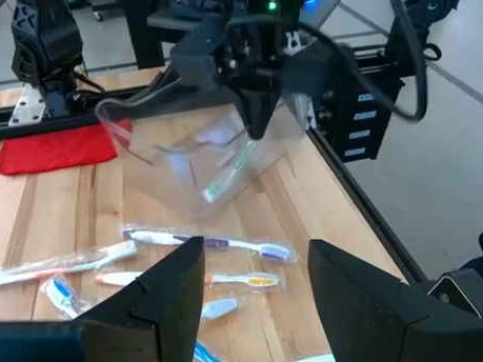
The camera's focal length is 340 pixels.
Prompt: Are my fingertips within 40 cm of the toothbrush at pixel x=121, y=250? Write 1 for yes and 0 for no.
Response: 1

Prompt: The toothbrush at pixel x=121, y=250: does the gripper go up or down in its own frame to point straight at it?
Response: down

